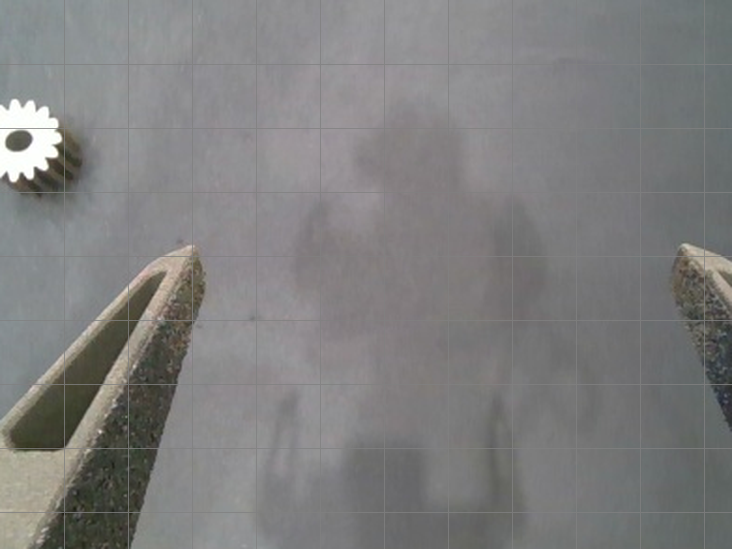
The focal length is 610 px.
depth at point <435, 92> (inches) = 13.7
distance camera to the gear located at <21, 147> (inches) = 12.6
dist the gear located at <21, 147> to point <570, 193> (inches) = 11.5
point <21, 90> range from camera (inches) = 13.7
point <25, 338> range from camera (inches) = 12.4
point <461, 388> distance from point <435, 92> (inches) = 6.6
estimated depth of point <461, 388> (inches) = 12.1
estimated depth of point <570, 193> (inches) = 13.1
